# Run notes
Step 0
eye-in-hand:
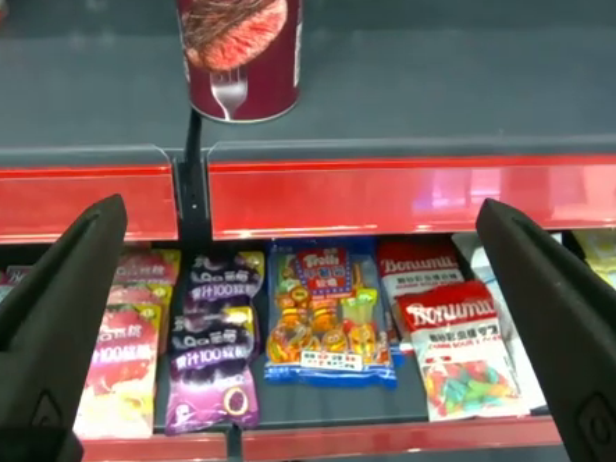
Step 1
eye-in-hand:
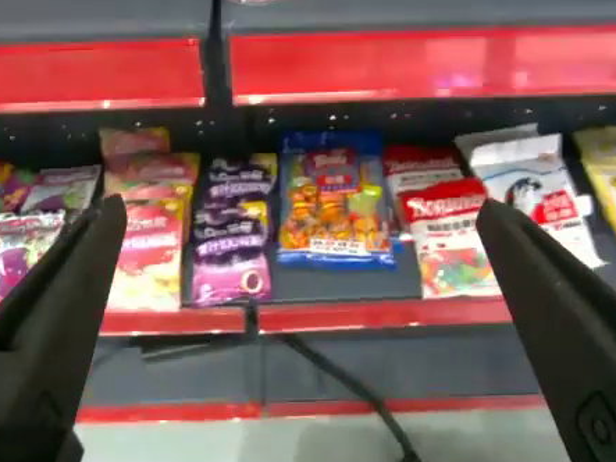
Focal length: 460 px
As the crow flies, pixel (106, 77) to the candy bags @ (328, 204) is 0.426 m.
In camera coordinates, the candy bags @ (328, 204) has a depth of 0.667 m.
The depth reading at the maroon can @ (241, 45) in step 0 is 0.214 m.
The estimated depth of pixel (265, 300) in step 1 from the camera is 0.612 m.
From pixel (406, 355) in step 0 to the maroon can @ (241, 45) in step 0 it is 0.493 m.
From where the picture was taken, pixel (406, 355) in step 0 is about 0.608 m away.
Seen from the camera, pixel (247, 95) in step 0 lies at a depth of 0.233 m.
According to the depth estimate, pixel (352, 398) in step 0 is 0.564 m from the camera.
